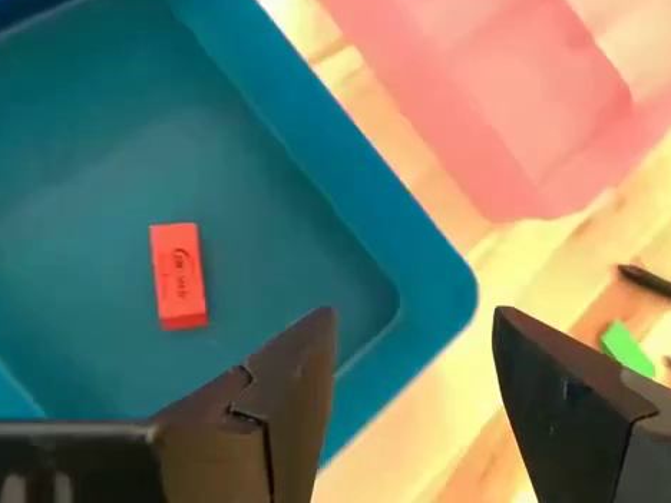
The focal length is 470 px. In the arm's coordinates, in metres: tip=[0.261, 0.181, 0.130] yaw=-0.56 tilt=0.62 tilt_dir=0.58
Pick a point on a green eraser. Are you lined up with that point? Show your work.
Green eraser: at (621, 346)
Going straight down, the gripper lands at: (320, 340)
Gap right in the picture ≈ 0.194 m
Gap up in the picture ≈ -0.002 m
Picture right, in the arm's axes = (cos(yaw), sin(yaw)) = (cos(-0.56), sin(-0.56)) = (0.847, -0.531)
Picture up, in the arm's axes = (-sin(yaw), cos(yaw)) = (0.531, 0.847)
Move = gap right × picture right + gap up × picture up = 0.194 × (0.847, -0.531) + (-0.002) × (0.531, 0.847) = (0.163, -0.105) m
New position = tip + move = (0.261, 0.181) + (0.163, -0.105) = (0.424, 0.076) m
Length of the move = √(0.163² + (-0.105)²) = 0.194 m
Lined up (within 0.02 m)? 0.194 ≥ 0.02, so no
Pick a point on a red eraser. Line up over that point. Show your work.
Red eraser: at (178, 283)
Going straight down, the gripper lands at: (320, 340)
Gap right in the picture ≈ -0.072 m
Gap up in the picture ≈ 0.027 m
Picture right, in the arm's axes = (cos(yaw), sin(yaw)) = (cos(-0.56), sin(-0.56)) = (0.847, -0.531)
Picture up, in the arm's axes = (-sin(yaw), cos(yaw)) = (0.531, 0.847)
Move = gap right × picture right + gap up × picture up = -0.072 × (0.847, -0.531) + 0.027 × (0.531, 0.847) = (-0.047, 0.061) m
New position = tip + move = (0.261, 0.181) + (-0.047, 0.061) = (0.214, 0.242) m
Length of the move = √((-0.047)² + 0.061²) = 0.077 m
Already lined up (within 0.02 m)? 0.077 ≥ 0.02, so no
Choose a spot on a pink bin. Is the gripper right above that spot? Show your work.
Pink bin: at (541, 101)
Going straight down, the gripper lands at: (320, 340)
Gap right in the picture ≈ 0.146 m
Gap up in the picture ≈ 0.161 m
Picture right, in the arm's axes = (cos(yaw), sin(yaw)) = (cos(-0.56), sin(-0.56)) = (0.847, -0.531)
Picture up, in the arm's axes = (-sin(yaw), cos(yaw)) = (0.531, 0.847)
Move = gap right × picture right + gap up × picture up = 0.146 × (0.847, -0.531) + 0.161 × (0.531, 0.847) = (0.209, 0.059) m
New position = tip + move = (0.261, 0.181) + (0.209, 0.059) = (0.470, 0.240) m
Length of the move = √(0.209² + 0.059²) = 0.217 m
Lined up (within 0.02 m)? 0.217 ≥ 0.02, so no
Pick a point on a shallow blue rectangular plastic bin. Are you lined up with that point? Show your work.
Shallow blue rectangular plastic bin: at (126, 108)
Going straight down, the gripper lands at: (320, 340)
Gap right in the picture ≈ -0.105 m
Gap up in the picture ≈ 0.116 m
Picture right, in the arm's axes = (cos(yaw), sin(yaw)) = (cos(-0.56), sin(-0.56)) = (0.847, -0.531)
Picture up, in the arm's axes = (-sin(yaw), cos(yaw)) = (0.531, 0.847)
Move = gap right × picture right + gap up × picture up = -0.105 × (0.847, -0.531) + 0.116 × (0.531, 0.847) = (-0.027, 0.154) m
New position = tip + move = (0.261, 0.181) + (-0.027, 0.154) = (0.234, 0.335) m
Length of the move = √((-0.027)² + 0.154²) = 0.156 m
Lined up (within 0.02 m)? 0.156 ≥ 0.02, so no
